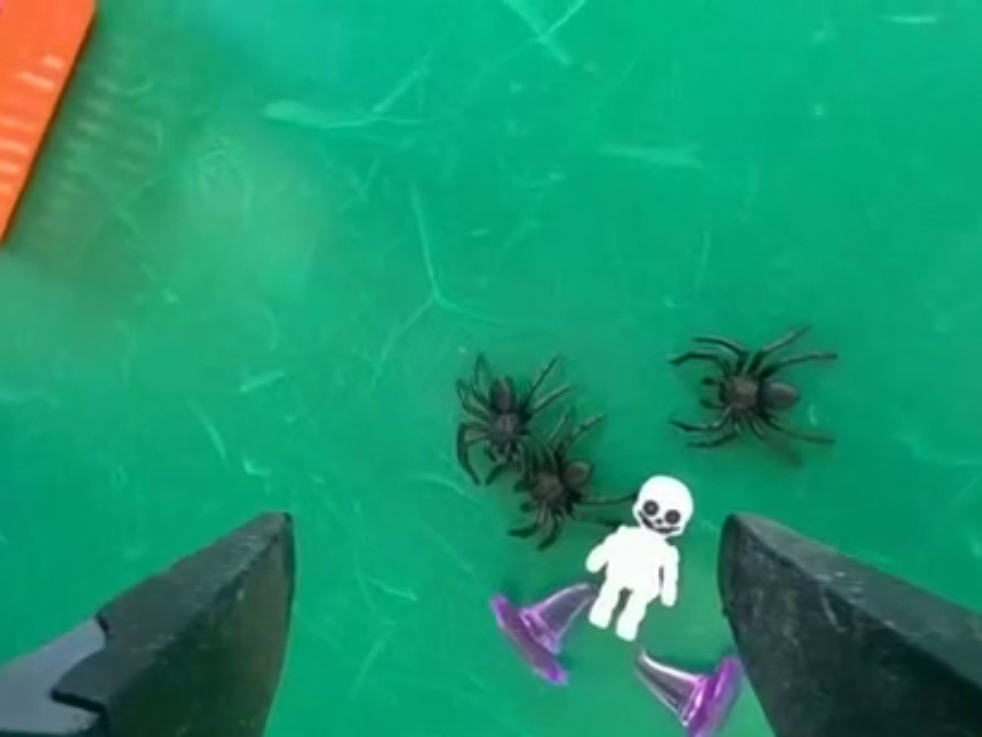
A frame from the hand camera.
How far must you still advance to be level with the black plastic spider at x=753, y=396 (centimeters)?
The black plastic spider at x=753, y=396: 5.9 centimeters.
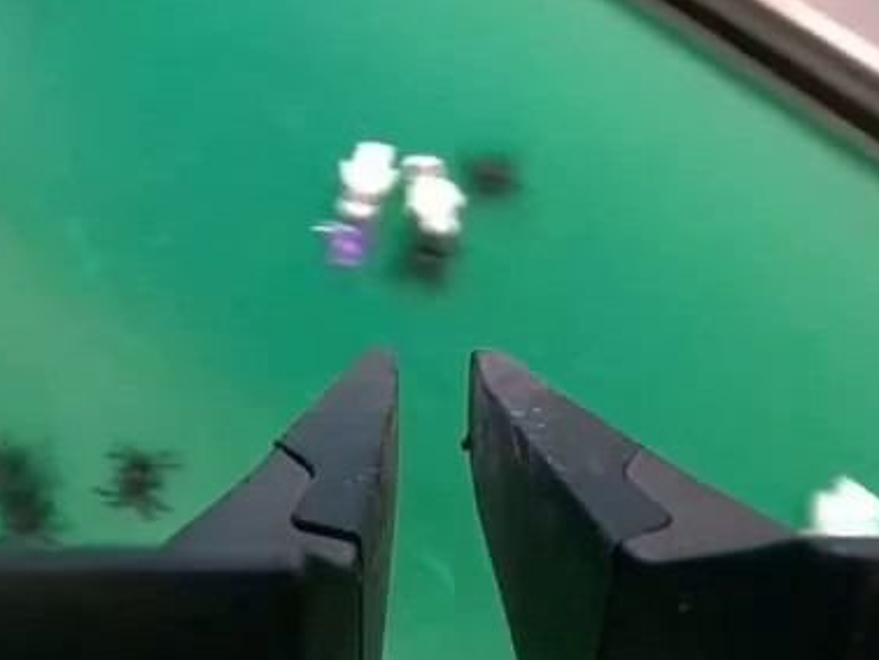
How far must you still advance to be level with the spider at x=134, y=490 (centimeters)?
The spider at x=134, y=490: 15.5 centimeters.
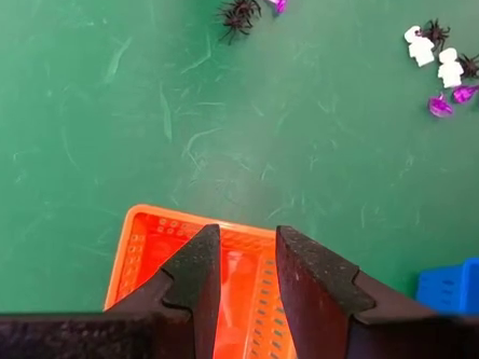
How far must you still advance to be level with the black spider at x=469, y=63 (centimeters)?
The black spider at x=469, y=63: 24.8 centimeters.
